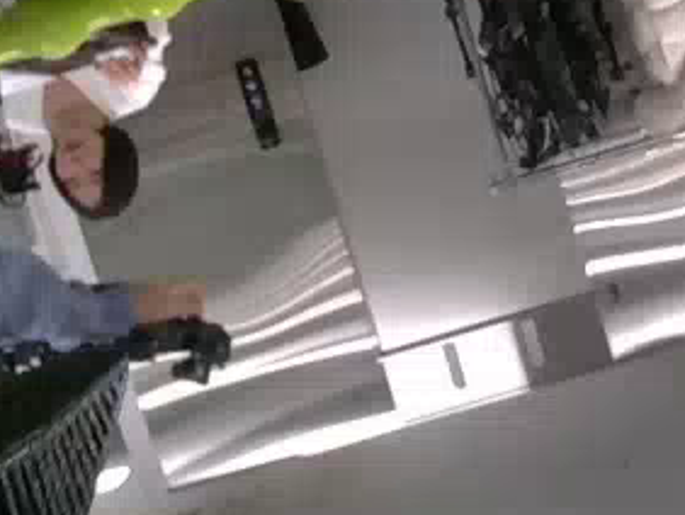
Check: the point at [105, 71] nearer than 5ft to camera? nope
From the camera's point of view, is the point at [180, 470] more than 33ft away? nope
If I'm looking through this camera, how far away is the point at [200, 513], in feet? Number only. 15
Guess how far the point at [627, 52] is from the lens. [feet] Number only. 11
